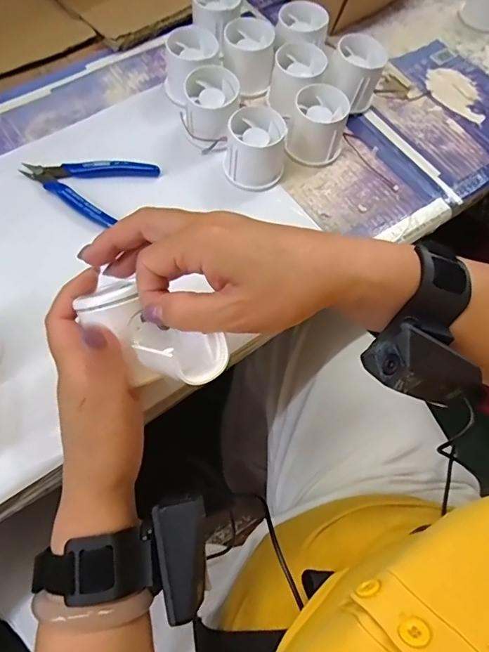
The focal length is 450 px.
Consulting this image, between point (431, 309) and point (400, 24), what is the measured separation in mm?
477

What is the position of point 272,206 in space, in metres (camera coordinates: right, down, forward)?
(0.027, -0.112, 0.423)

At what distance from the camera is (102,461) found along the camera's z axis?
25.9 cm

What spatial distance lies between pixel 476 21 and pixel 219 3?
330 mm

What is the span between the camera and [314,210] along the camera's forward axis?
16.62 inches

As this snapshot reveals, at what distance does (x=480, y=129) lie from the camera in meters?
0.480

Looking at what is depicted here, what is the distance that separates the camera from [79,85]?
18.69 inches

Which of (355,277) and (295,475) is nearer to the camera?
(355,277)

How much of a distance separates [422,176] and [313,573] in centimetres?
37.3

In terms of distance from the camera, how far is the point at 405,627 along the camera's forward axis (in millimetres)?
197

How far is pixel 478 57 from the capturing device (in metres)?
0.532

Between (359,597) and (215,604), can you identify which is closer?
(359,597)

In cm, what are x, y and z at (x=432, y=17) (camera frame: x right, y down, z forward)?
(23.4, -38.5, 55.9)

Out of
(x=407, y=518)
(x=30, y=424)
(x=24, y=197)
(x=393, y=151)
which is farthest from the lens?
(x=393, y=151)

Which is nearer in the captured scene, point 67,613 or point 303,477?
point 67,613

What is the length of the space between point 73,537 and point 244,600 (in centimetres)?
17.3

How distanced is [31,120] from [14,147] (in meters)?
0.036

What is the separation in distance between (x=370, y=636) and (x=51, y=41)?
1.975 ft

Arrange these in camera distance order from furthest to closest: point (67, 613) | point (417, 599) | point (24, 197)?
point (24, 197) → point (67, 613) → point (417, 599)

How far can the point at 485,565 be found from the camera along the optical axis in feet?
0.692

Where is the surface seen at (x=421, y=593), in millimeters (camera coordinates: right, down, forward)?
(83, 125, 210)

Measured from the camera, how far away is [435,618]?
197mm

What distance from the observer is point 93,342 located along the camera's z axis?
24.0 cm
